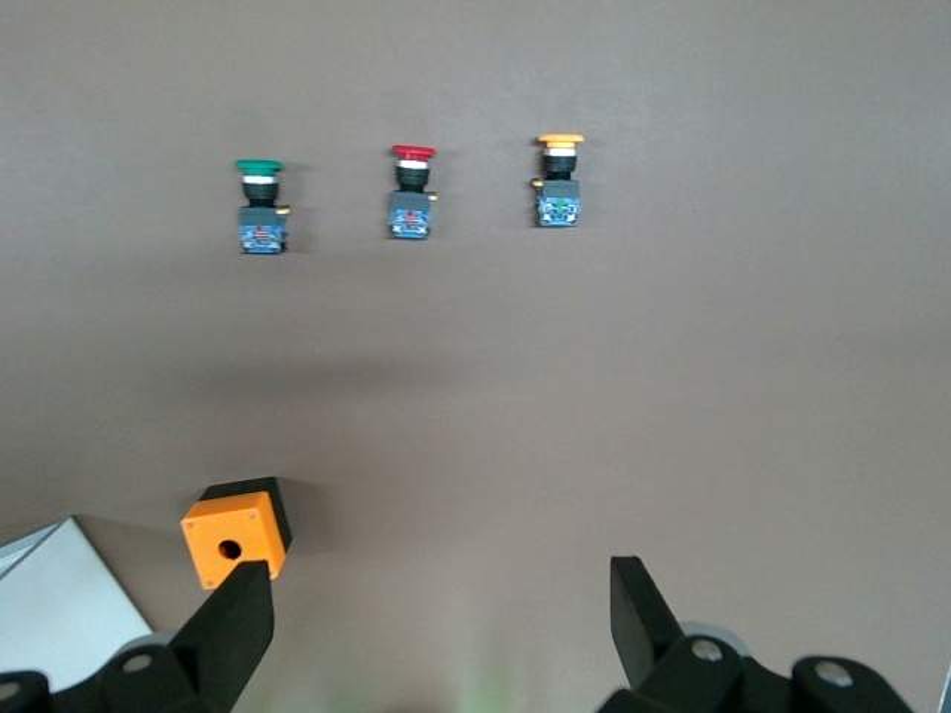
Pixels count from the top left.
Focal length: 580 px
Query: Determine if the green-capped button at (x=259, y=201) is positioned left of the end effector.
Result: yes
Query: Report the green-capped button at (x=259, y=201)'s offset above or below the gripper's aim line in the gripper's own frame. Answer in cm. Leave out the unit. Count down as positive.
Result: -15.6
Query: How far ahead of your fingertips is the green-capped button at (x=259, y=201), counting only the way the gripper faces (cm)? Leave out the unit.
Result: 34.8
